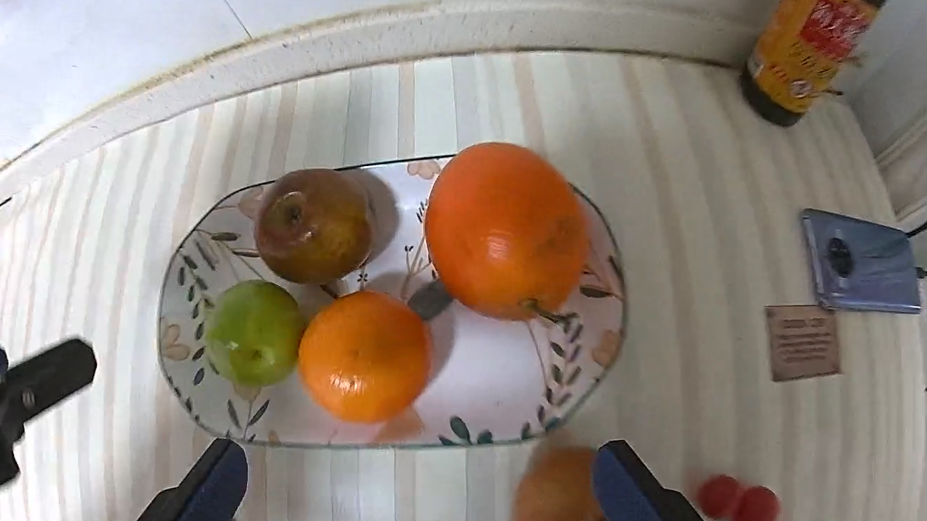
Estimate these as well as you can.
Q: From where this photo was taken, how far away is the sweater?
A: Sweater not found
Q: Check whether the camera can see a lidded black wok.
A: No
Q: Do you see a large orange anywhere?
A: Yes
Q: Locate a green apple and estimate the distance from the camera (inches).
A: (252, 333), 8.1 inches
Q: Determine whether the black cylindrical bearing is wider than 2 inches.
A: Black cylindrical bearing not visible
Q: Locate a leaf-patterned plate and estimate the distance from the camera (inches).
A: (492, 393), 8.8 inches
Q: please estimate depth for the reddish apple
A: 6.5 inches
